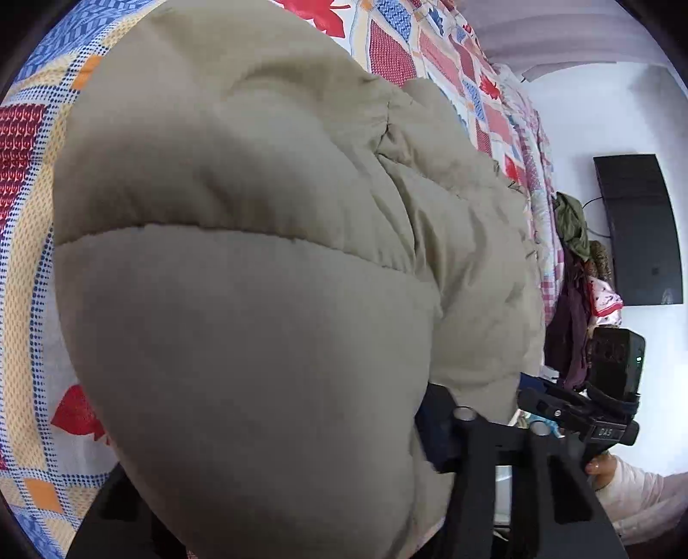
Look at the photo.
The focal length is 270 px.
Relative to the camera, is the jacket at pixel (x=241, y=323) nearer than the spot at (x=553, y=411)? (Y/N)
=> Y
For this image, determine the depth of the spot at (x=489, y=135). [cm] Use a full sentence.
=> Seen from the camera, the spot at (x=489, y=135) lies at a depth of 46.7 centimetres.
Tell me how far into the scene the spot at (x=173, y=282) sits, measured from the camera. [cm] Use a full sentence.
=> Seen from the camera, the spot at (x=173, y=282) lies at a depth of 4.8 centimetres.
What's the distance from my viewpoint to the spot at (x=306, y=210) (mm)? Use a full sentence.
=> The distance from the camera to the spot at (x=306, y=210) is 71 millimetres.
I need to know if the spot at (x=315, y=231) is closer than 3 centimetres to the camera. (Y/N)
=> N
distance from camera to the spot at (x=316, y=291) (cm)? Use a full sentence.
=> The distance between the lens and the spot at (x=316, y=291) is 6.7 centimetres.
